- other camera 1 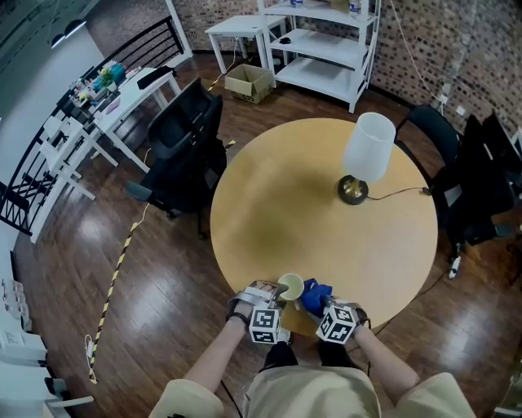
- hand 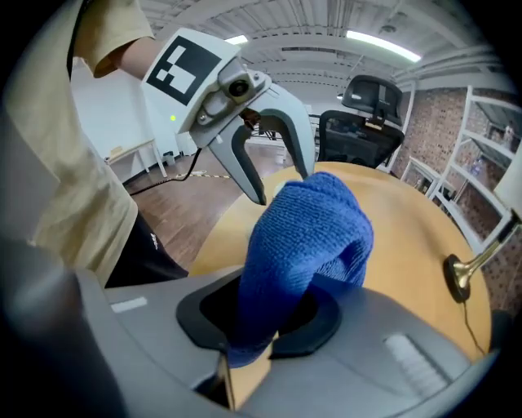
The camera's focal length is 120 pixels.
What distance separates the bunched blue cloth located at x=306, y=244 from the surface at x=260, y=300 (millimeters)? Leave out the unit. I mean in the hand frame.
43
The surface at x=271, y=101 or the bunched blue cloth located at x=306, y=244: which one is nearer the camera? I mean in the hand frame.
bunched blue cloth located at x=306, y=244
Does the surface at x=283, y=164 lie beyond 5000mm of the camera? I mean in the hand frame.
no
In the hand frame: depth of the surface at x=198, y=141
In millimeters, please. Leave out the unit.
119
